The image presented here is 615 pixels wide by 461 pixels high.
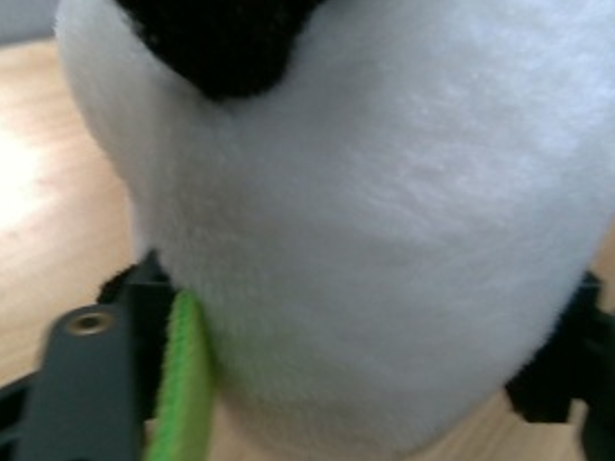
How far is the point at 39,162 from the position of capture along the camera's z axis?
0.893 feet

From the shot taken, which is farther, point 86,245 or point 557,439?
point 86,245

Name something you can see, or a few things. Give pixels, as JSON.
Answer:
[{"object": "white fur", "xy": [399, 220]}]

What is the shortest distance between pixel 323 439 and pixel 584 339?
4.8 centimetres

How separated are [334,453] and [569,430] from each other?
0.159m

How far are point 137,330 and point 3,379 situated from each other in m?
0.132

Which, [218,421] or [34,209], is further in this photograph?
[34,209]

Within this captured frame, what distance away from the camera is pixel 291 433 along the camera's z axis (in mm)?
92

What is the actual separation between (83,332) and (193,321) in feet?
0.054

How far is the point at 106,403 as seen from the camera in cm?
5.8

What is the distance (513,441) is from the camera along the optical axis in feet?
0.647

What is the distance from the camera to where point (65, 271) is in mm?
218

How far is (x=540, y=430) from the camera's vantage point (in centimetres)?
20.3

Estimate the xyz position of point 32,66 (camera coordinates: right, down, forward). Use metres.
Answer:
(-0.204, -0.122, 0.351)

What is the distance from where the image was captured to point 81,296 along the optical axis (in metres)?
0.210

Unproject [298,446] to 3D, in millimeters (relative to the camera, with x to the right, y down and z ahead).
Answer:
(-2, 42, 94)

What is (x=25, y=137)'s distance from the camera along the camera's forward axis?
0.287 meters

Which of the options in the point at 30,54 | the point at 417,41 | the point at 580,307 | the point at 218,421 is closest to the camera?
the point at 417,41
